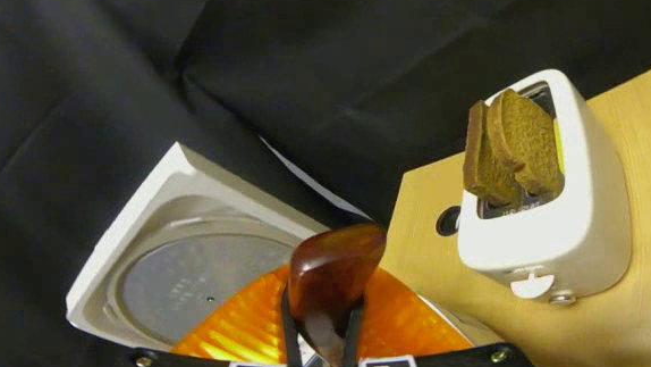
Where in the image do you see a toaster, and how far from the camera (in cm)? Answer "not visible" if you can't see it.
(552, 203), 24.0 centimetres

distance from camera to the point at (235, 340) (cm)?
9.1 centimetres

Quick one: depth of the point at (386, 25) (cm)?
51.1 centimetres

